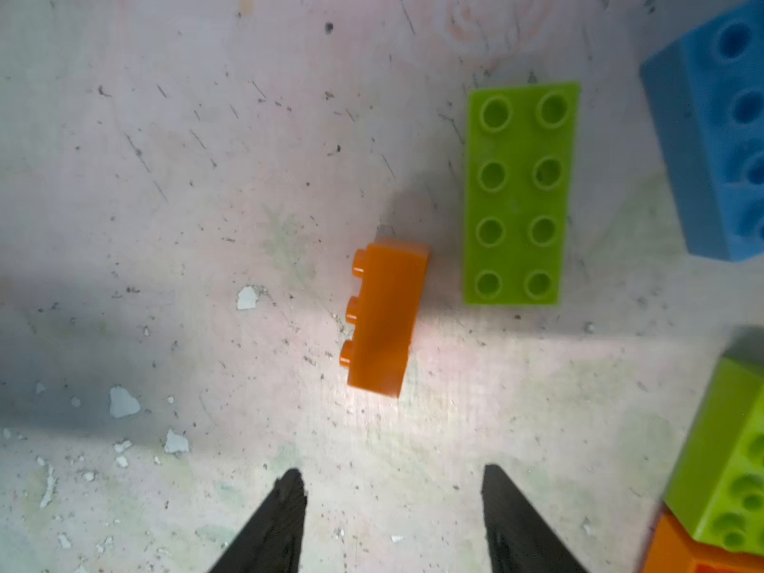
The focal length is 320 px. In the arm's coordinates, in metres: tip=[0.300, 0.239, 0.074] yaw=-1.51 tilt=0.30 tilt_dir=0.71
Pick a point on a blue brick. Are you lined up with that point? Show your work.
Blue brick: at (742, 92)
Spot straight below the gripper: (409, 384)
Gap right in the image ~ 0.091 m
Gap up in the image ~ 0.101 m
Image right, in the arm's axes = (cos(yaw), sin(yaw)) = (cos(-1.51), sin(-1.51)) = (0.061, -0.998)
Image up, in the arm's axes = (-sin(yaw), cos(yaw)) = (0.998, 0.061)
Move = gap right * image right + gap up * image up = 0.091 * (0.061, -0.998) + 0.101 * (0.998, 0.061) = (0.106, -0.085) m
Goal = tip + move = (0.300, 0.239) + (0.106, -0.085) = (0.406, 0.154) m
Distance to move = sqrt(0.106**2 + (-0.085)**2) = 0.136 m
Lined up (within 0.02 m)? 0.136 >= 0.02, so no
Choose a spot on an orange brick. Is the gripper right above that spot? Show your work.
Orange brick: at (395, 269)
Spot straight below the gripper: (409, 384)
Gap right in the image ~ -0.003 m
Gap up in the image ~ 0.053 m
Image right, in the arm's axes = (cos(yaw), sin(yaw)) = (cos(-1.51), sin(-1.51)) = (0.061, -0.998)
Image up, in the arm's axes = (-sin(yaw), cos(yaw)) = (0.998, 0.061)
Move = gap right * image right + gap up * image up = -0.003 * (0.061, -0.998) + 0.053 * (0.998, 0.061) = (0.053, 0.006) m
Goal = tip + move = (0.300, 0.239) + (0.053, 0.006) = (0.353, 0.245) m
Distance to move = sqrt(0.053**2 + 0.006**2) = 0.053 m
Lined up (within 0.02 m)? 0.053 >= 0.02, so no
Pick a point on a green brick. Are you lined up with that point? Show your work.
Green brick: at (519, 120)
Spot straight below the gripper: (409, 384)
Gap right in the image ~ 0.035 m
Gap up in the image ~ 0.097 m
Image right, in the arm's axes = (cos(yaw), sin(yaw)) = (cos(-1.51), sin(-1.51)) = (0.061, -0.998)
Image up, in the arm's axes = (-sin(yaw), cos(yaw)) = (0.998, 0.061)
Move = gap right * image right + gap up * image up = 0.035 * (0.061, -0.998) + 0.097 * (0.998, 0.061) = (0.099, -0.029) m
Goal = tip + move = (0.300, 0.239) + (0.099, -0.029) = (0.399, 0.210) m
Distance to move = sqrt(0.099**2 + (-0.029)**2) = 0.103 m
Lined up (within 0.02 m)? 0.103 >= 0.02, so no
